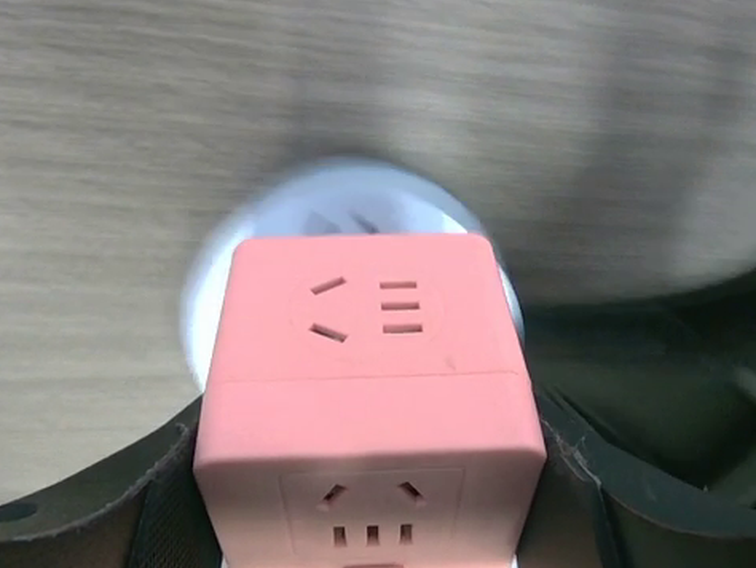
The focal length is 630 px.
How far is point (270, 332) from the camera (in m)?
0.116
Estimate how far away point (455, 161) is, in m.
0.216
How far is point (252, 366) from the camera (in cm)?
11.0
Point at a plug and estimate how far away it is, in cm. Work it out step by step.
Position in the image: (370, 455)
Opposite edges: (201, 424), (536, 414)
Apparent span = sqrt((536 - 201)^2 + (424 - 414)^2) = 335 px
Real span ≈ 5.5 cm
Distance = focal length * real span / apparent span = 630 * 5.5 / 335 = 10.3 cm
